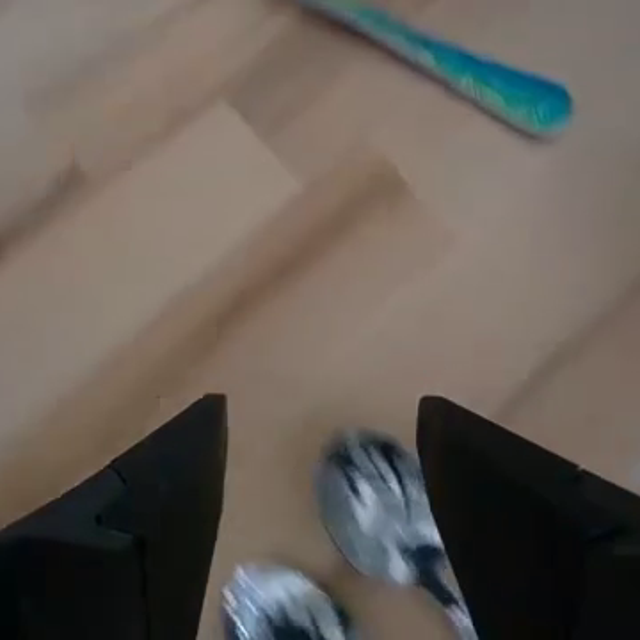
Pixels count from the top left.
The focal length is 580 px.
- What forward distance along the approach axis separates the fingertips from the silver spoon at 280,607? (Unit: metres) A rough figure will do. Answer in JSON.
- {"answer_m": 0.04}
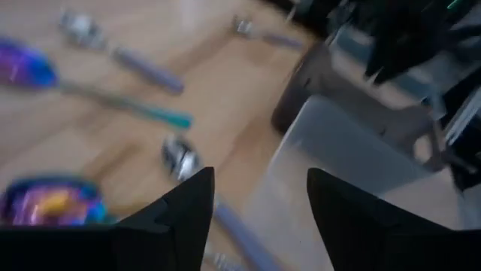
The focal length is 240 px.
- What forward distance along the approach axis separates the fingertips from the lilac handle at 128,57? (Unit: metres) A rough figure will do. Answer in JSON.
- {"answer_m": 0.22}
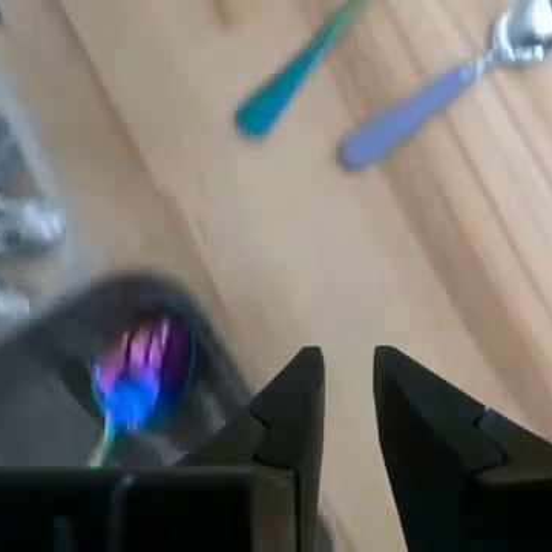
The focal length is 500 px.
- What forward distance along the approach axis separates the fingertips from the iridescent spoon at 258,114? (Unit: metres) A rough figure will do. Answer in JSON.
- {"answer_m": 0.19}
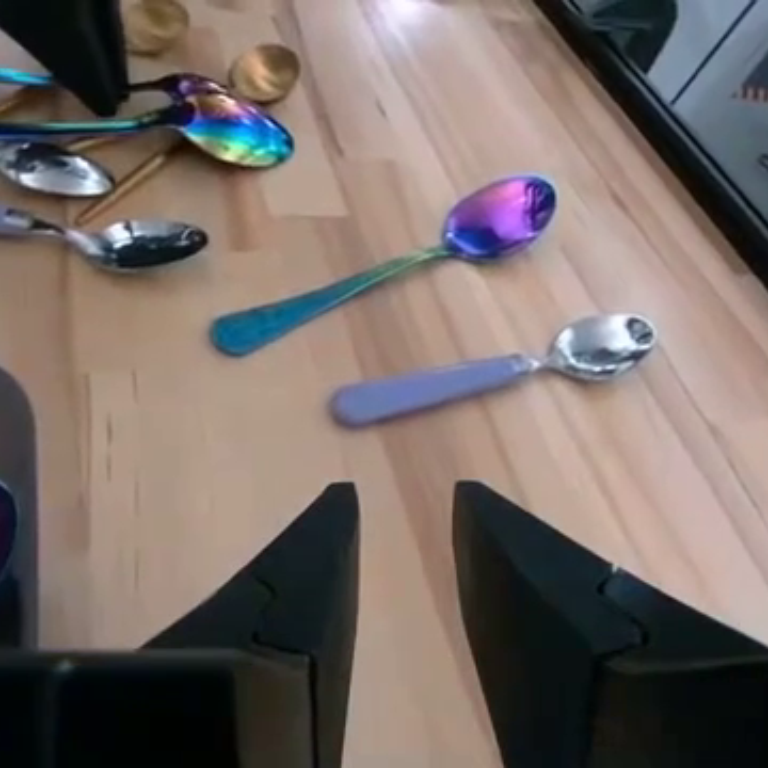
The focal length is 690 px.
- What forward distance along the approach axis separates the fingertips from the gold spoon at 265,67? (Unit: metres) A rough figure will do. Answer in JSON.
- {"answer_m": 0.33}
